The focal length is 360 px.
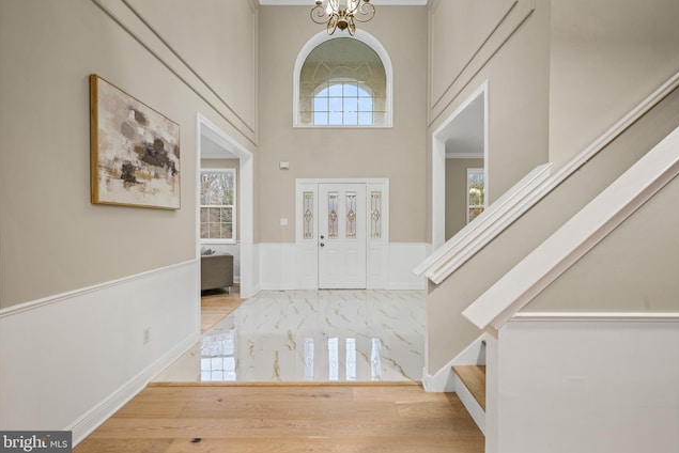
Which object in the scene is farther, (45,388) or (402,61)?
(402,61)

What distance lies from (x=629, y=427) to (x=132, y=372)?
2703 millimetres

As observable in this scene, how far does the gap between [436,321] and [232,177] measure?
18.8ft

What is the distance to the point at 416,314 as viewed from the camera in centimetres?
457

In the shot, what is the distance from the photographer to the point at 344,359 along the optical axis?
119 inches

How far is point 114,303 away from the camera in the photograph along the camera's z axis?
7.33 ft

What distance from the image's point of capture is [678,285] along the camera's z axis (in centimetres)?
127

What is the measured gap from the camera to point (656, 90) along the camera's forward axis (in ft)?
7.25

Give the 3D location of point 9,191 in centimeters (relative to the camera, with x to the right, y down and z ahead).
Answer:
(-142, -15, 154)

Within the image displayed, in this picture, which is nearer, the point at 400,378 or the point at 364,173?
the point at 400,378

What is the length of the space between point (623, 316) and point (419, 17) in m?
6.13

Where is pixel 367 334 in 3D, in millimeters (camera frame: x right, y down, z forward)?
(290, 1130, 3715)

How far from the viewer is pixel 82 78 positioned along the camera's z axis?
6.53 feet

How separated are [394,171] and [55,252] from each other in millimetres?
5080

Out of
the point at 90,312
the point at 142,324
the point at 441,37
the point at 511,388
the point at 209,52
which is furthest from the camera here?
the point at 441,37

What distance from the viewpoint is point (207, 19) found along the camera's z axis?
3.76 metres

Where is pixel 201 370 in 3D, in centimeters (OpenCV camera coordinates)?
(-109, 114, 283)

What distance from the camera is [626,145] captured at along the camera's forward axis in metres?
2.19

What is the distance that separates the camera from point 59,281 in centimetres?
181

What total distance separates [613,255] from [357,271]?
5074 mm

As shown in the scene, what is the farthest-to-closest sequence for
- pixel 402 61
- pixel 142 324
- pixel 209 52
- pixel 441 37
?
pixel 402 61
pixel 441 37
pixel 209 52
pixel 142 324

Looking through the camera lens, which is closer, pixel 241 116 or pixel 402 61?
pixel 241 116

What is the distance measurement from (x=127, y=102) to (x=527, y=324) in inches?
103
